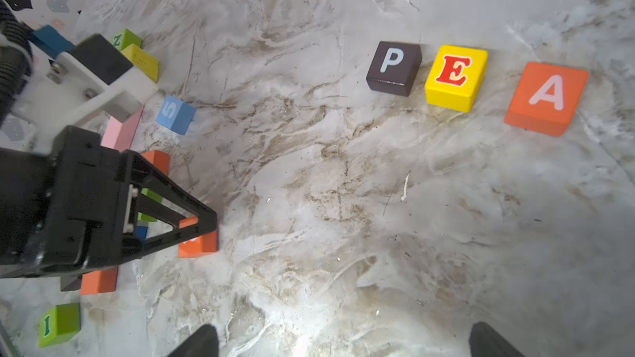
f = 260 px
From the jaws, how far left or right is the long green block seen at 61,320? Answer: 284 mm to the left.
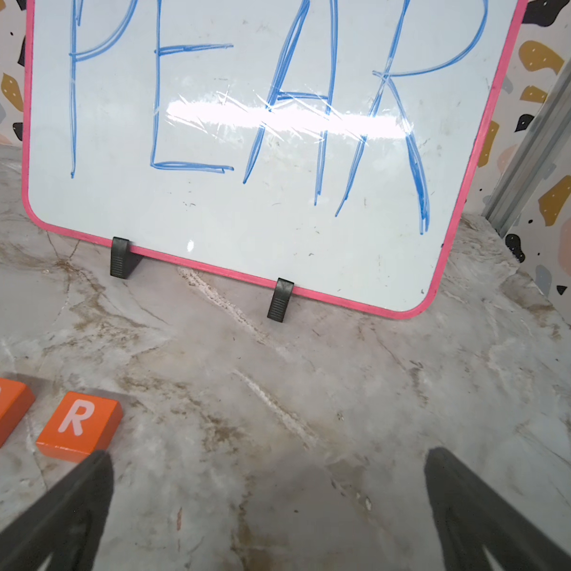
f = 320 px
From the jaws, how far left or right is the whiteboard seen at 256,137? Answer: 13 mm to the left.
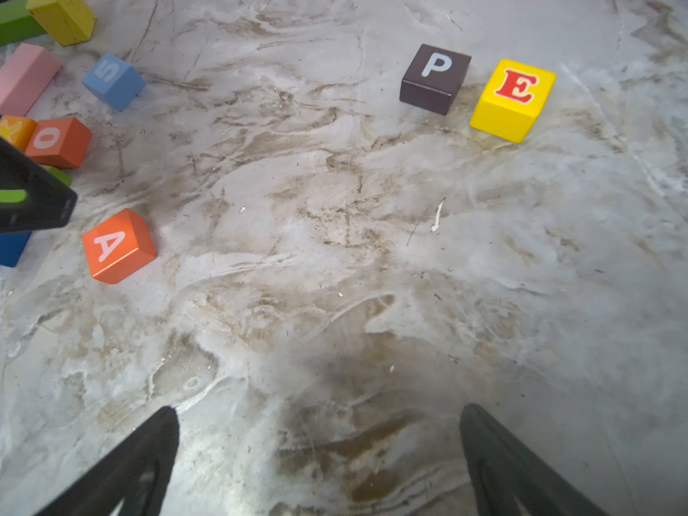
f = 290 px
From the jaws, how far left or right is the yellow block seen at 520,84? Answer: 101 mm to the right.
